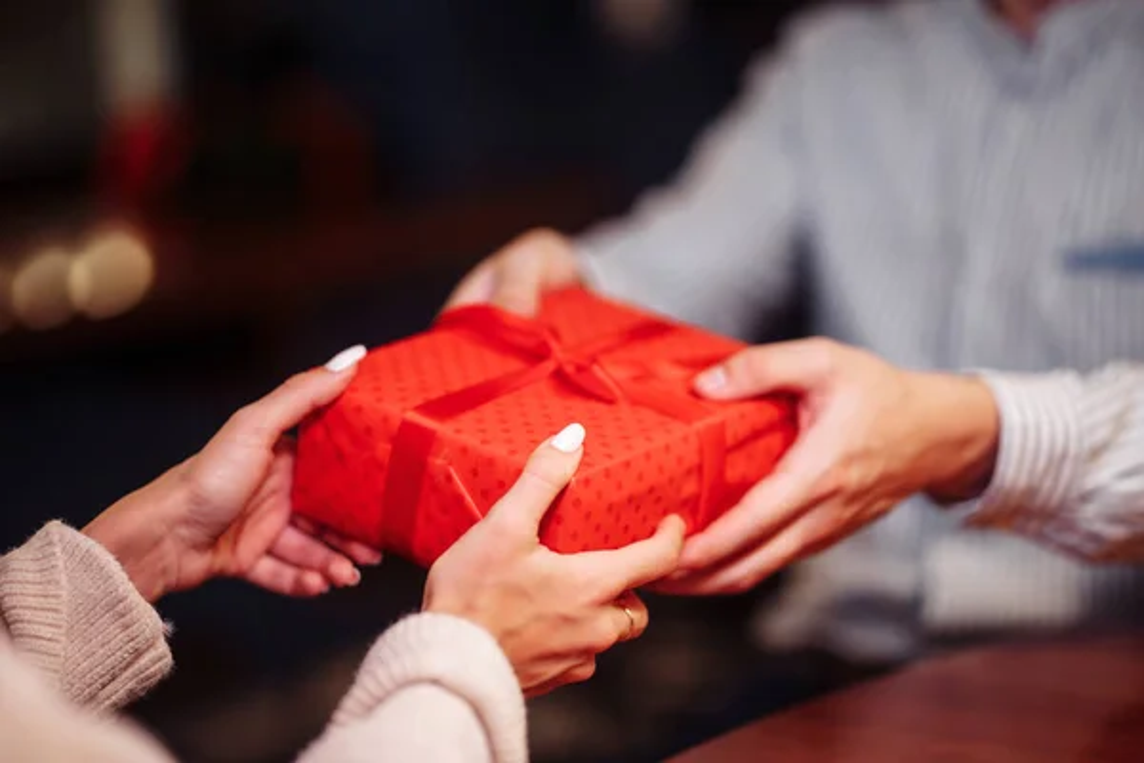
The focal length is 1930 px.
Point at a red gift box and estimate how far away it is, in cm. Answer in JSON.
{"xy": [515, 401], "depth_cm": 88.4}
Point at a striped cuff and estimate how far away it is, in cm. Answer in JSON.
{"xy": [1034, 453], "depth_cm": 97.6}
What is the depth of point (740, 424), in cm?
89.6
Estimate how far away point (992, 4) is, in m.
1.299
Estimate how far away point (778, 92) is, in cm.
139.7
